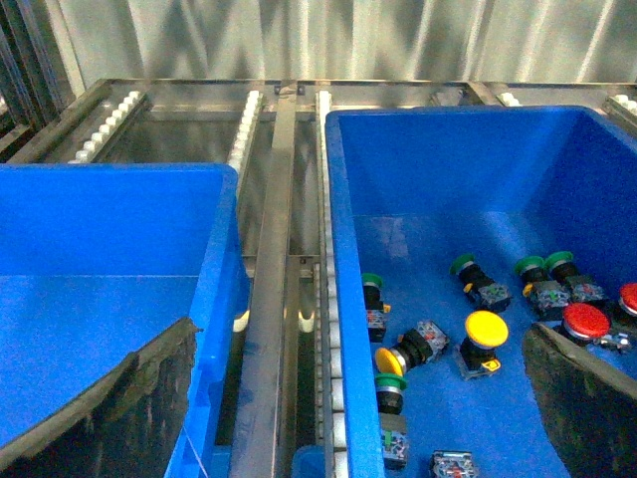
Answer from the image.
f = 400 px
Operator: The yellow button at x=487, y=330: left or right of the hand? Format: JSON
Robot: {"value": "right"}
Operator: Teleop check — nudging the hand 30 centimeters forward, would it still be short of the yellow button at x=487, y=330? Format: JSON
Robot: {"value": false}
